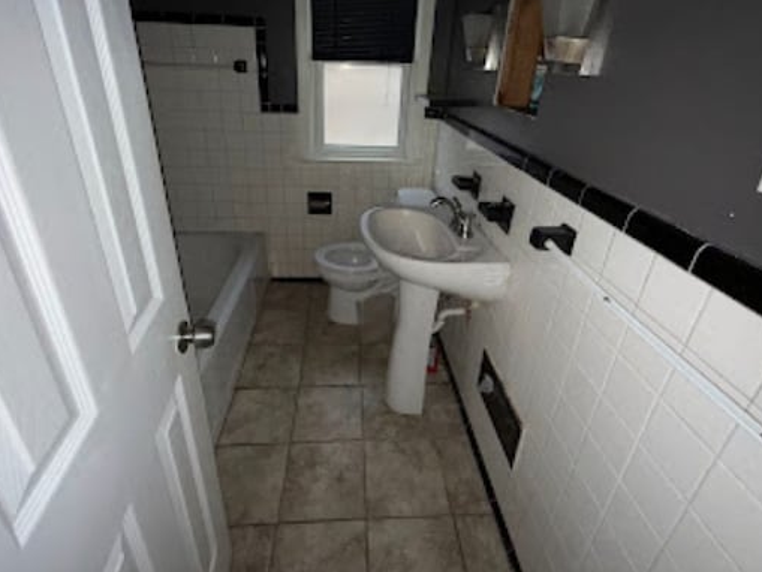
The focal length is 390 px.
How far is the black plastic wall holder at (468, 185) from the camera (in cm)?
165.0
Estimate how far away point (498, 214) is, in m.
1.33
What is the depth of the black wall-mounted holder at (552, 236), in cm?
98.3
